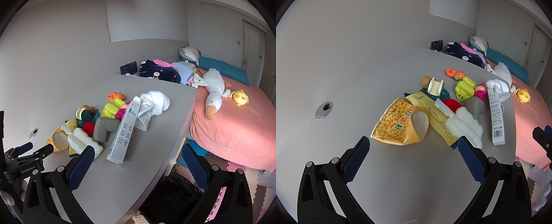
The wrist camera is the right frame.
| the grey worktop at 358,97 observed depth | 25.1 centimeters. |
| the point at 476,105 depth | 18.8 centimeters. |
| measured depth of the grey-white carton at 496,114 | 18.3 centimeters. |
| the crushed yellow paper cup at 396,126 camera depth | 18.2 centimeters. |
| the yellow wrapper at 431,112 camera range | 19.3 centimeters. |
| the point at 347,142 camera range | 17.1 centimeters. |
| lens-to-point at 411,108 distance | 20.3 centimeters. |
